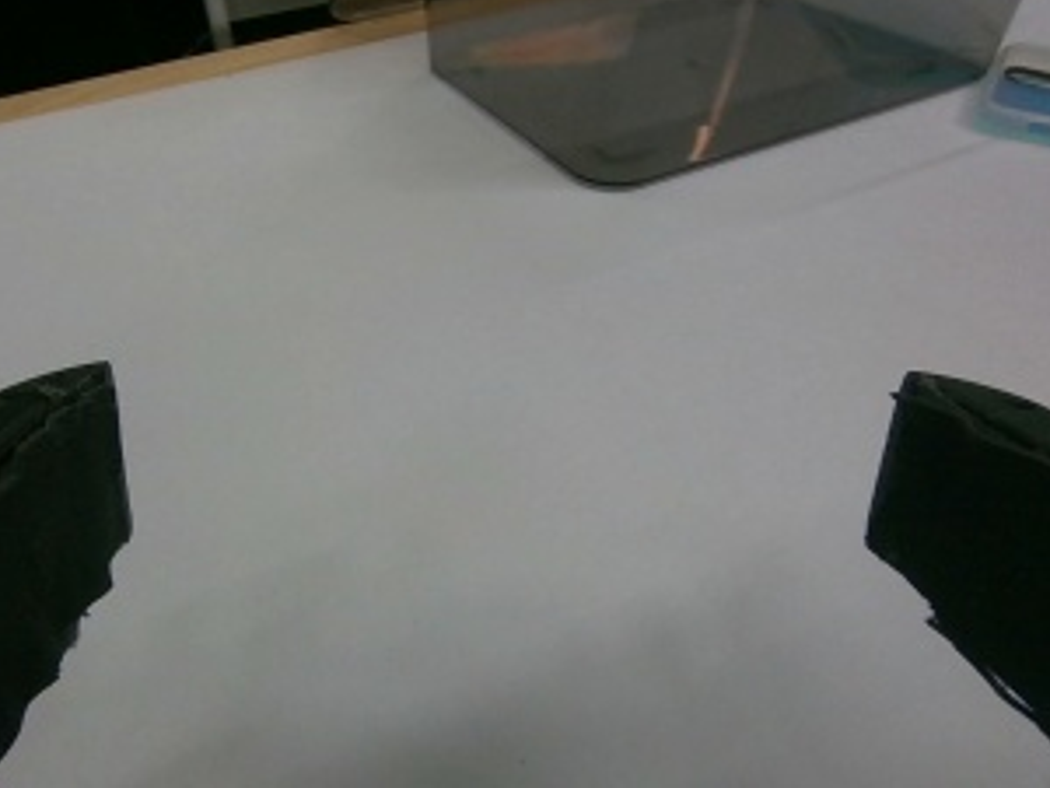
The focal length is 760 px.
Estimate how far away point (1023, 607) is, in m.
0.072
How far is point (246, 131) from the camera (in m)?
0.357
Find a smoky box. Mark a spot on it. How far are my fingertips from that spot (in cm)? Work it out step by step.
Where the fingertips would meet: at (492, 419), depth ≈ 11.4 cm
Smoky box: at (715, 54), depth ≈ 27.2 cm
Ahead = object depth − fingertip depth = 27.2 − 11.4 = 15.8 cm
Right of the fingertips ≈ 9.4 cm
Down from the fingertips ≈ -12.1 cm
Distance = √(ahead² + right² + down²) = √(15.8² + 9.4² + (-12.1)²) = 22.0 cm
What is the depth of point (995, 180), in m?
0.287
